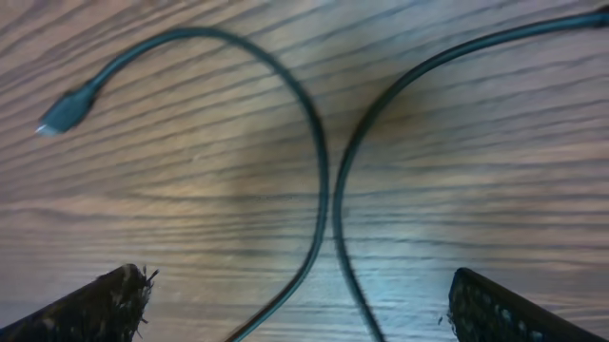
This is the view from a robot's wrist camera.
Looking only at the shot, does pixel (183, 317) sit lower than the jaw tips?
yes
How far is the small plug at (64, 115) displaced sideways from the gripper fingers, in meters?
left by 0.125
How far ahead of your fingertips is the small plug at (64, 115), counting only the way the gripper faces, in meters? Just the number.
0.085
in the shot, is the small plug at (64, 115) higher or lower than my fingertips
higher
